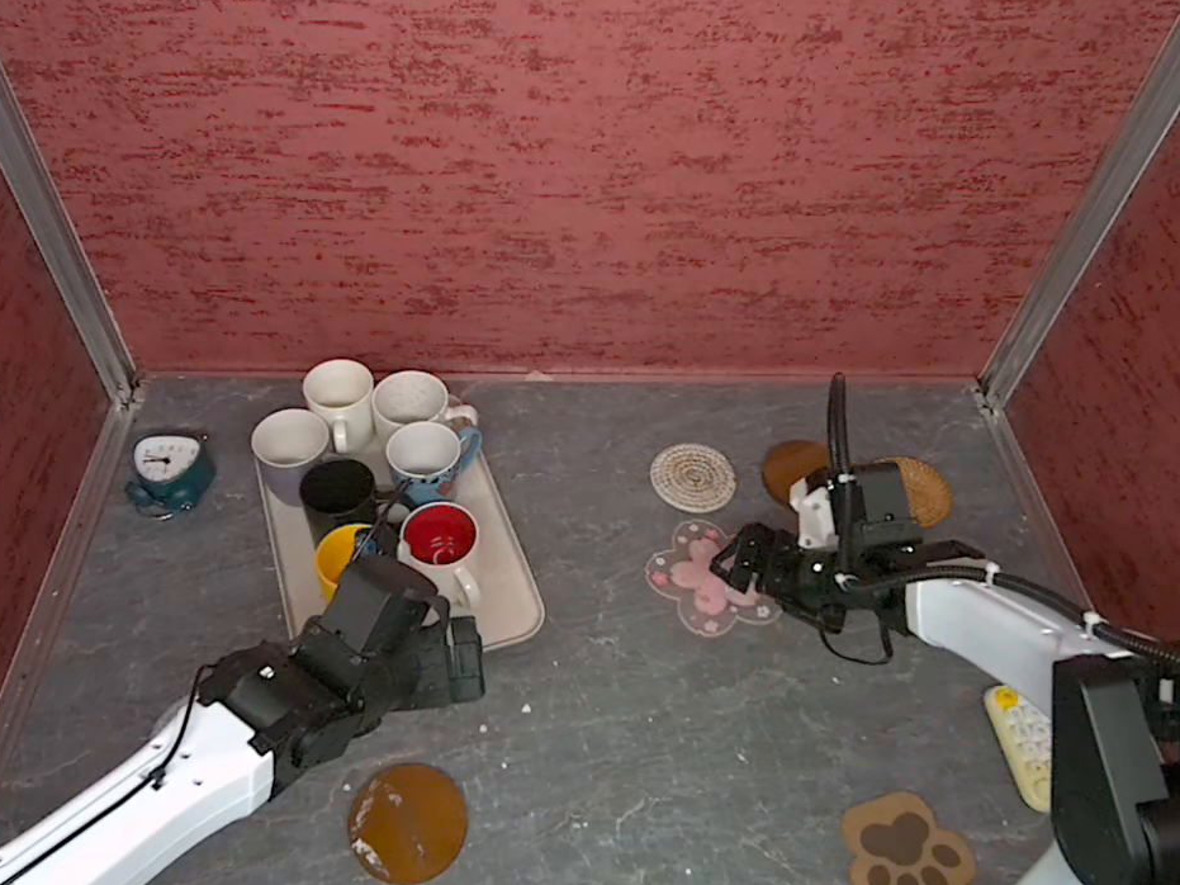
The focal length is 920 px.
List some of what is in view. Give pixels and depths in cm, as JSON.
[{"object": "white woven round coaster", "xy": [695, 479], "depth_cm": 112.9}, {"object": "white mug", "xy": [403, 398], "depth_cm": 113.2}, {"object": "white mug", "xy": [287, 440], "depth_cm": 107.8}, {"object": "white mug", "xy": [341, 391], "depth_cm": 112.4}]
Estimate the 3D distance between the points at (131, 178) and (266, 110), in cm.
19.7
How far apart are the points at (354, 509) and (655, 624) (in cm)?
35.2
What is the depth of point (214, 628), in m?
1.00
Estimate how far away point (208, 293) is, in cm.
117.0
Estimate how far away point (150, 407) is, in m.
1.23
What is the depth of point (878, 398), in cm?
122.8
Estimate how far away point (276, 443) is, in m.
1.08
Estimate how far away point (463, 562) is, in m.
0.97
